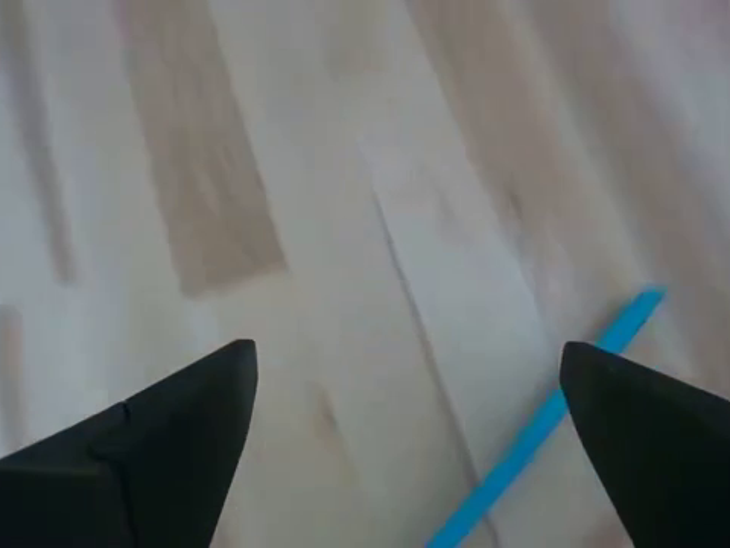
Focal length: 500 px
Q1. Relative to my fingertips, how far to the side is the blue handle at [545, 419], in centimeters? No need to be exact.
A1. 6 right

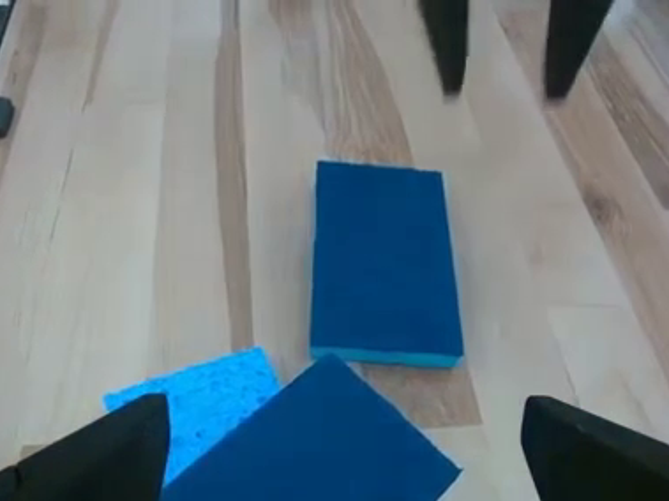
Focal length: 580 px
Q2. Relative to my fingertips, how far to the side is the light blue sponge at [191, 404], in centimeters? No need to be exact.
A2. 5 left

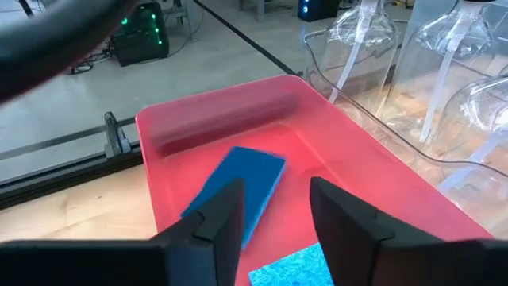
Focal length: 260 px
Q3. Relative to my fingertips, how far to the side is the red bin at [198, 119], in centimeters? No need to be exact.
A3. 8 left

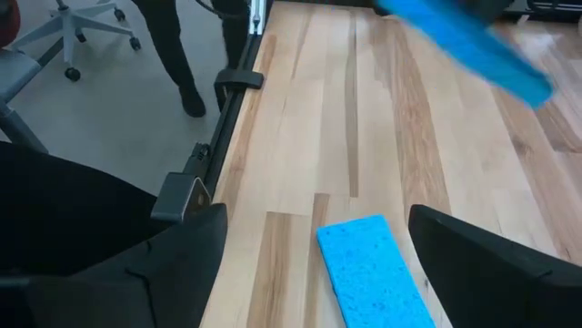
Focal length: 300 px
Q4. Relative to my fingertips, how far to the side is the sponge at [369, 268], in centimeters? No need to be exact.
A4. 6 right

